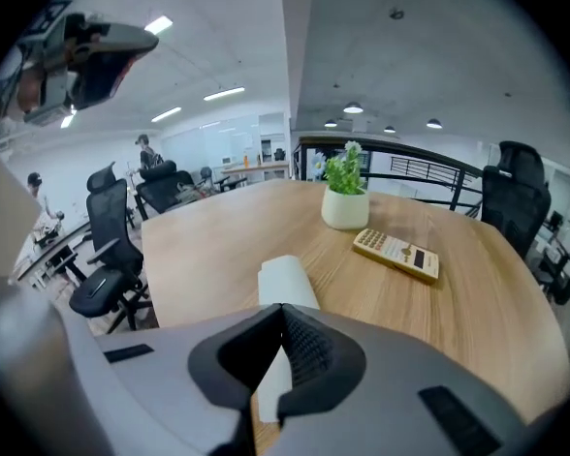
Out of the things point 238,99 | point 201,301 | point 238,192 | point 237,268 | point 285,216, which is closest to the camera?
point 201,301

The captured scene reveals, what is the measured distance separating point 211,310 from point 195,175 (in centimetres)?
589.8

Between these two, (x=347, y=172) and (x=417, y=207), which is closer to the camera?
(x=347, y=172)

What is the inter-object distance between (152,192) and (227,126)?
467.9 cm

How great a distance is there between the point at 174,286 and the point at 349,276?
0.884 ft

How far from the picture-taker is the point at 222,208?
49.6 centimetres

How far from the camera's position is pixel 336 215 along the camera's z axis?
1.005 feet

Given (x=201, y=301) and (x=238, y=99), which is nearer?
(x=201, y=301)

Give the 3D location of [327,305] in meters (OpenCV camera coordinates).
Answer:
(0.050, 0.093, 0.159)

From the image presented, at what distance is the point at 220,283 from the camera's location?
0.654ft

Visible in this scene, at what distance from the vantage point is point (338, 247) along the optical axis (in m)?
0.26

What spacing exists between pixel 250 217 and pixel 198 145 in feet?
19.04

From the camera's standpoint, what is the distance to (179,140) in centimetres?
429.5

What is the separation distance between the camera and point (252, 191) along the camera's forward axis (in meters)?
0.70

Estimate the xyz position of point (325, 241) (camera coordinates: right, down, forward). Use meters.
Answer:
(0.079, 0.026, 0.279)

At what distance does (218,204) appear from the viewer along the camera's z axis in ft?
1.78

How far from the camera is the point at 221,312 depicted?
0.512 feet

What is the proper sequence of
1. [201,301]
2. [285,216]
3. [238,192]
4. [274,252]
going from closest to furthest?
[201,301] < [274,252] < [285,216] < [238,192]

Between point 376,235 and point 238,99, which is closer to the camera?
point 376,235

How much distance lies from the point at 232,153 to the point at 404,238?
5.44 metres

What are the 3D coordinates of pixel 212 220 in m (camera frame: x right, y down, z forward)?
(-0.215, -0.024, 0.412)

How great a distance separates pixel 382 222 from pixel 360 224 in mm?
91

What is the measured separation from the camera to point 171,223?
1.385 feet
